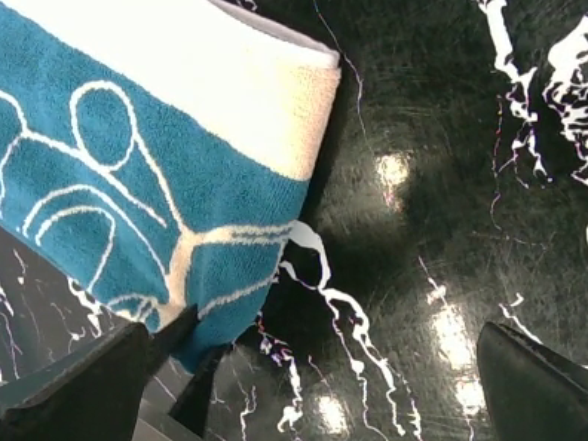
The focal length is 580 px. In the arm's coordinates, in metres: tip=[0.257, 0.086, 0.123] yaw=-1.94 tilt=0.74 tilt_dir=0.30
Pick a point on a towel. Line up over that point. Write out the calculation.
Towel: pixel (119, 113)
Spot straight below the gripper: (448, 234)
Gap right in the image ≈ -0.160 m
Gap up in the image ≈ 0.047 m
Image right, in the arm's axes = (cos(yaw), sin(yaw)) = (cos(-1.94), sin(-1.94)) = (-0.361, -0.933)
Image up, in the arm's axes = (-sin(yaw), cos(yaw)) = (0.933, -0.361)
Move = gap right · image right + gap up · image up = -0.160 · (-0.361, -0.933) + 0.047 · (0.933, -0.361) = (0.102, 0.132) m
New position = tip + move = (0.257, 0.086) + (0.102, 0.132) = (0.359, 0.218) m
Distance to move = √(0.102² + 0.132²) = 0.167 m
Already lined up (within 0.02 m)? 0.167 ≥ 0.02, so no
